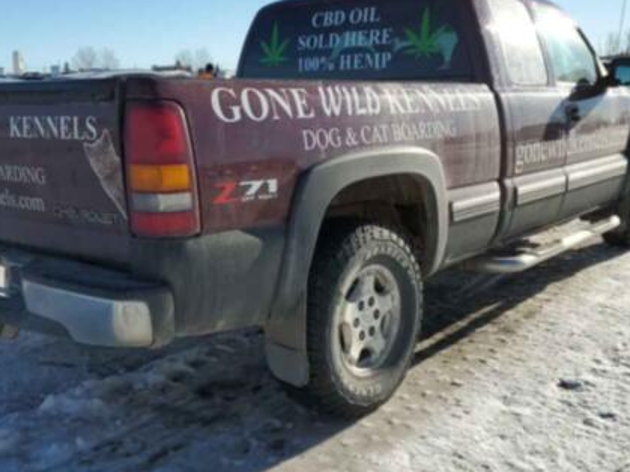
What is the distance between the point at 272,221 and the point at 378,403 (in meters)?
1.13

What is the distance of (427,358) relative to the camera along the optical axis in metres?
3.94

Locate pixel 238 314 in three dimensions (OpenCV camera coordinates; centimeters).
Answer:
(-29, 29, 268)

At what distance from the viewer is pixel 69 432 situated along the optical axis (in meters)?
3.13

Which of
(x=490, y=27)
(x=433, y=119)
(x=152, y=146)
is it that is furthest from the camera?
(x=490, y=27)

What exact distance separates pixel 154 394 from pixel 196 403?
0.76 ft

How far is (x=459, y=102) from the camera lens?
3607mm

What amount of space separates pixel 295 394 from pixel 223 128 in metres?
1.31

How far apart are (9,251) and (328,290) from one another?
1.30m

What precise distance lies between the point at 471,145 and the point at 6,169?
2.23m

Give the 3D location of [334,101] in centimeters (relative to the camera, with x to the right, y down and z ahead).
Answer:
(8, -55, 290)

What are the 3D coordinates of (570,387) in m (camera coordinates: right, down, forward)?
(1.25, 0.74, 3.54)

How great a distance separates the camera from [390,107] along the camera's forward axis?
3.16 meters

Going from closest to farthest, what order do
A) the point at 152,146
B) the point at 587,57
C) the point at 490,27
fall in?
1. the point at 152,146
2. the point at 490,27
3. the point at 587,57

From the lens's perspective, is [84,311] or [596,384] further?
[596,384]

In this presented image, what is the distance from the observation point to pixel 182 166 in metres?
2.36

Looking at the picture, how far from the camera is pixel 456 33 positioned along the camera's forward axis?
4.02 m

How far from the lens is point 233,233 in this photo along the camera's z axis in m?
2.54

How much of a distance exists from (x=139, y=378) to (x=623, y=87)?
435 centimetres

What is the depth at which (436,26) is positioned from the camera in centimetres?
408

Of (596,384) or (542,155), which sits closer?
(596,384)

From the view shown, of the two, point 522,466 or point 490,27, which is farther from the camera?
point 490,27

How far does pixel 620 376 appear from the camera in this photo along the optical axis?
3.64m
